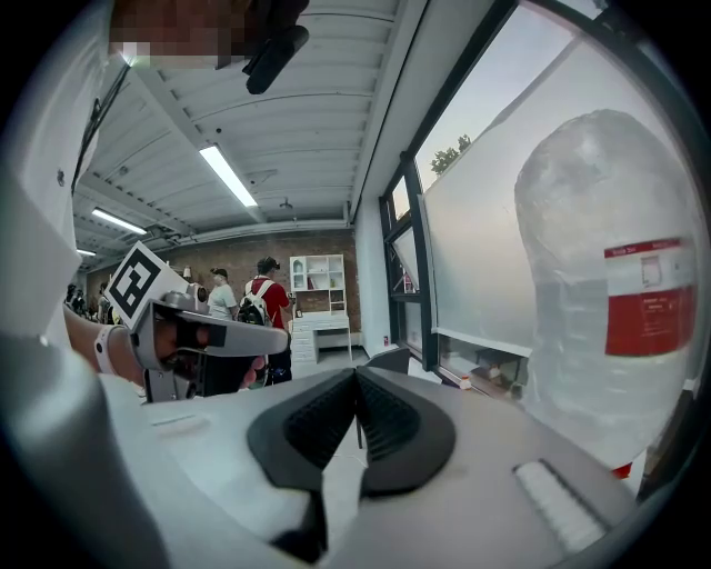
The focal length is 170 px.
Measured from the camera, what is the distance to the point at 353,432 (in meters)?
1.121

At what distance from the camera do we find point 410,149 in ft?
4.705

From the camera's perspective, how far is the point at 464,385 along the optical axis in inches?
32.83

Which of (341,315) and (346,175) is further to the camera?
(341,315)

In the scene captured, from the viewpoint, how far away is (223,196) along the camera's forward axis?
2168 mm

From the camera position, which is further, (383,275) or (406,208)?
(383,275)

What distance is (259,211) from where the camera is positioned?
2.862 meters

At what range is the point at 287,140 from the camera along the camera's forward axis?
147.7 cm

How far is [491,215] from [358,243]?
96.99 inches

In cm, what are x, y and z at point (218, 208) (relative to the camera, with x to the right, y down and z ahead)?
(-254.0, -142.2, 245.1)

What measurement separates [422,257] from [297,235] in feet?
8.962

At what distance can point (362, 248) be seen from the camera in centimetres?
275.0

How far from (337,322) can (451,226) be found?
89.35 inches

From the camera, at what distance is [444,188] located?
1100 mm

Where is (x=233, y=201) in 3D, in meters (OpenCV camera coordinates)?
(-2.123, -1.460, 2.393)

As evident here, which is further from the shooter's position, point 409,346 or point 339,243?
point 339,243

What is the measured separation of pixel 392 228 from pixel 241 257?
3103 mm

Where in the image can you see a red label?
(648, 299)
